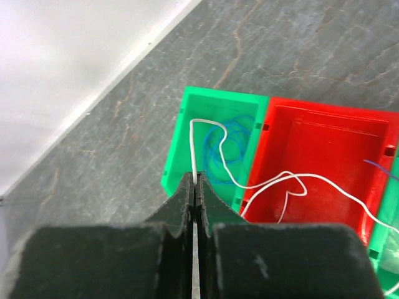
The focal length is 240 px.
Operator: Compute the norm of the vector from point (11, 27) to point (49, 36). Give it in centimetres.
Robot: 5.2 centimetres
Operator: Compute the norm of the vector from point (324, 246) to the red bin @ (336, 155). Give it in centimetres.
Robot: 30.3 centimetres
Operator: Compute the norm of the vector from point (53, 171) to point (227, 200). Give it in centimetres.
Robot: 51.3 centimetres
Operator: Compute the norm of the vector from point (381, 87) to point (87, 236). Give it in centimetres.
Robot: 34.8 centimetres
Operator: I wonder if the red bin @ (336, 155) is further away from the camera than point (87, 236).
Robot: yes
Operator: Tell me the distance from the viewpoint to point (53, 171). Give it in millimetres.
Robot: 647 millimetres
